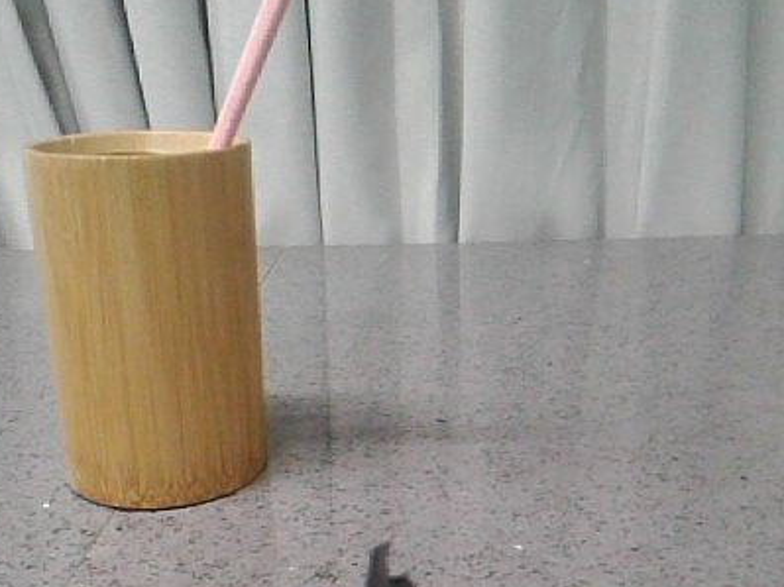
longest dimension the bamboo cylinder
14.9 centimetres
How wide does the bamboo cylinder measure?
7.6 centimetres
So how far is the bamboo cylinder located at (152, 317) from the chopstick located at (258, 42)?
9.9 centimetres
